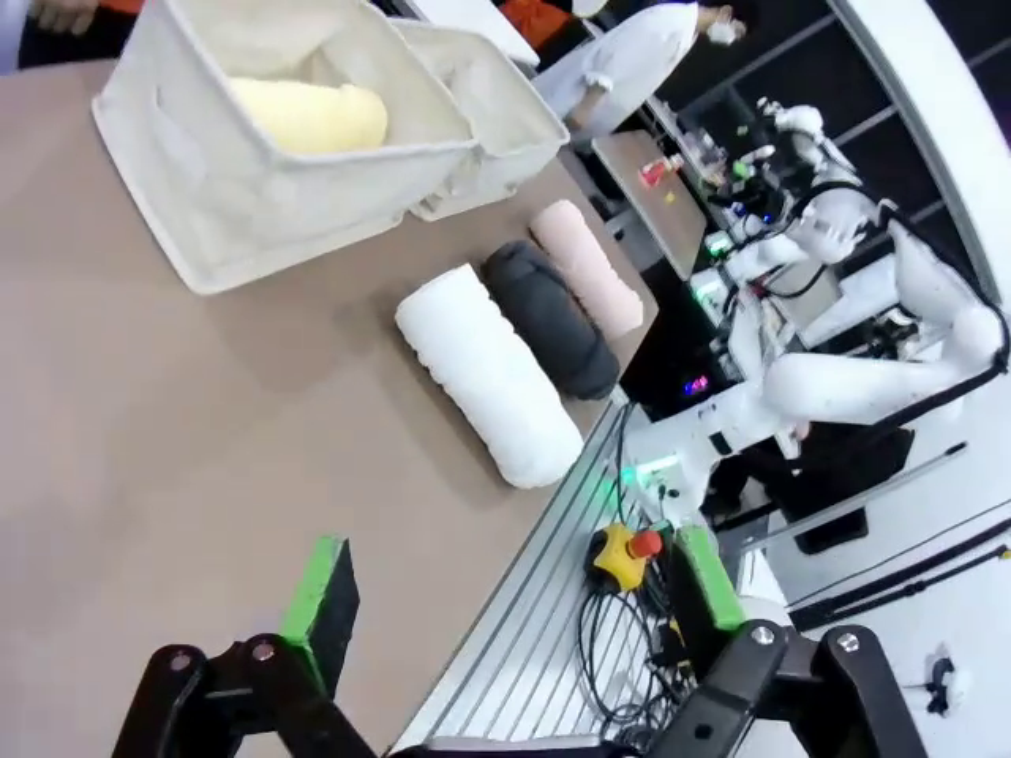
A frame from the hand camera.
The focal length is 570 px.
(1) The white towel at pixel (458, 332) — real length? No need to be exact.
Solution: 21 cm
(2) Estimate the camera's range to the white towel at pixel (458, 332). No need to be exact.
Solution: 49 cm
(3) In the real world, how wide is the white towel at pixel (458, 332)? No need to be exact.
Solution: 8 cm
